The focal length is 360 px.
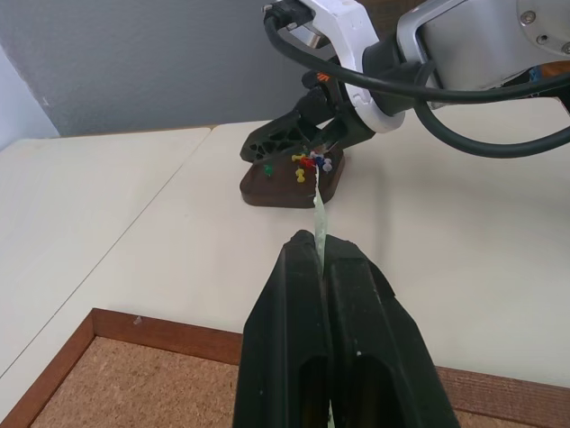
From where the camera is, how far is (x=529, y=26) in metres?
0.164

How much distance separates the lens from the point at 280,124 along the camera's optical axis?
0.260 meters

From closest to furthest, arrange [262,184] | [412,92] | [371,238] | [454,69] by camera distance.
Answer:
[412,92]
[454,69]
[371,238]
[262,184]

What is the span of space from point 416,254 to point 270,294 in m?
0.211

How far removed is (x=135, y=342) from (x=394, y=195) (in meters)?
0.237

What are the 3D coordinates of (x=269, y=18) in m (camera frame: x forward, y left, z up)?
(0.193, 0.008, 0.107)

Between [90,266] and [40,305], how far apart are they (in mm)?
51

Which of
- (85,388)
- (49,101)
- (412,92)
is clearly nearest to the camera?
(412,92)

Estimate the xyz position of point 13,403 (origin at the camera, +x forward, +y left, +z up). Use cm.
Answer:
(23.4, 18.2, -12.8)

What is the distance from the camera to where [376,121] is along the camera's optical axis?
8.51 inches

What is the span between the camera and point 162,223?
1.194 ft

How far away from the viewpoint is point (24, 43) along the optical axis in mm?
717

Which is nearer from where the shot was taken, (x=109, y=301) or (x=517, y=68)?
(x=517, y=68)

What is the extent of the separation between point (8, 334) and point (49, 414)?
0.122 metres

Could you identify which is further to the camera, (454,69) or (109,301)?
(109,301)

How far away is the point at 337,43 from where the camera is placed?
0.673ft

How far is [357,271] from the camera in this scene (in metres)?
0.072

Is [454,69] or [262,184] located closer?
[454,69]

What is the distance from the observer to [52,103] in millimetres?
795

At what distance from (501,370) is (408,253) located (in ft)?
0.314

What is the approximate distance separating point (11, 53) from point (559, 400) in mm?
987

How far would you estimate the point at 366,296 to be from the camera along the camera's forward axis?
0.066 m

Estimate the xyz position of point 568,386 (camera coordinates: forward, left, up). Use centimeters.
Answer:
(17.0, -13.8, -8.4)
